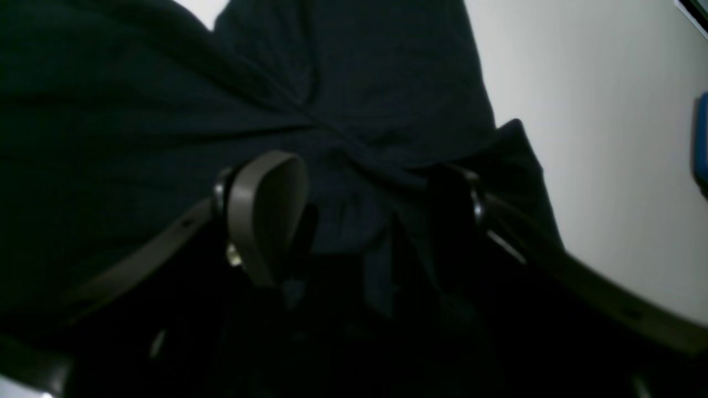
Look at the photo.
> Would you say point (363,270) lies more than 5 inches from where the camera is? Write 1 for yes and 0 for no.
1
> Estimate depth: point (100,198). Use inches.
6.3
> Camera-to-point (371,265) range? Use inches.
6.9
